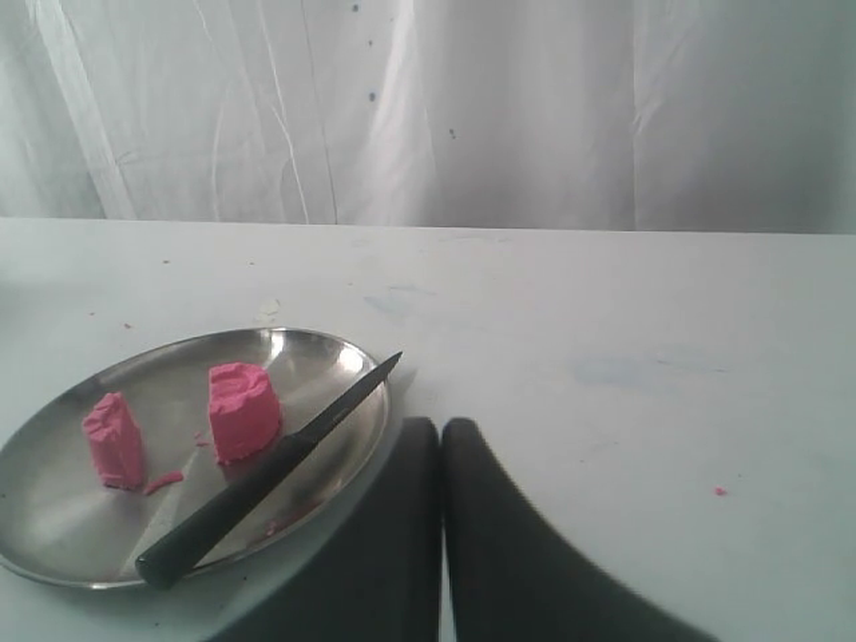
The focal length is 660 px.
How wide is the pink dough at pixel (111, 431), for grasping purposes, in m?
Approximately 0.03 m.
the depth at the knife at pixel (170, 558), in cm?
Approximately 32 cm.
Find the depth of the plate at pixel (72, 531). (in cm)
Approximately 38 cm.
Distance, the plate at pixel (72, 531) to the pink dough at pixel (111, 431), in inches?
Approximately 2 in.
